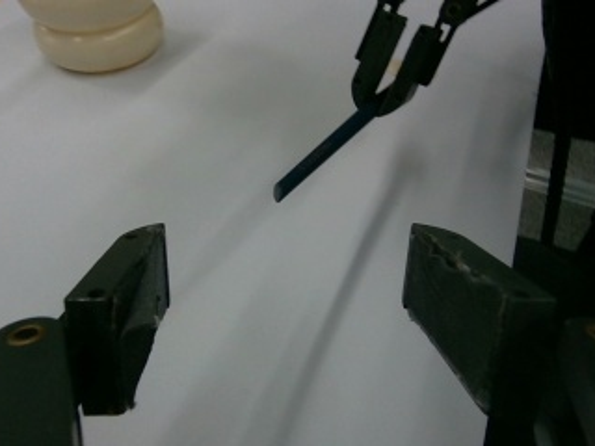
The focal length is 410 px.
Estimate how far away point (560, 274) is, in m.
0.259
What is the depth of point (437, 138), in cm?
27.4
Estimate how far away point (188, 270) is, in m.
0.208
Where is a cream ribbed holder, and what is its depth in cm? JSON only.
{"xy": [97, 34], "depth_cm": 29.6}
